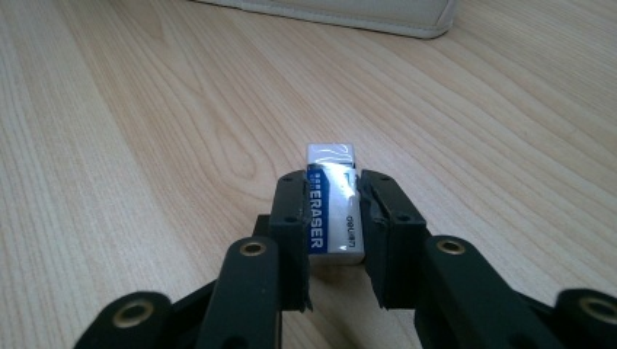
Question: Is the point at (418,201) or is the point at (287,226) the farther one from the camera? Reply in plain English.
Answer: Of the point at (418,201) and the point at (287,226), the more remote from the camera is the point at (418,201).

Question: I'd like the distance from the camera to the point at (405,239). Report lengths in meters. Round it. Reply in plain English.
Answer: The camera sees the point at (405,239) at a depth of 0.07 meters.

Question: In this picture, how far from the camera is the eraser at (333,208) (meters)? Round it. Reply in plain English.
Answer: The eraser at (333,208) sits 0.09 meters from the camera.

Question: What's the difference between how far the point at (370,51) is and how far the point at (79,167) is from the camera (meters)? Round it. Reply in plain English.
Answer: Along the optical axis, the point at (370,51) is offset behind the point at (79,167) by 0.04 meters.

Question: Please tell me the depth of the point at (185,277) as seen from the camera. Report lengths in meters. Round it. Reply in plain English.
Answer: The camera sees the point at (185,277) at a depth of 0.10 meters.

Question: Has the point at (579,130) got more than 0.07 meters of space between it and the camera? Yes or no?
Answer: yes

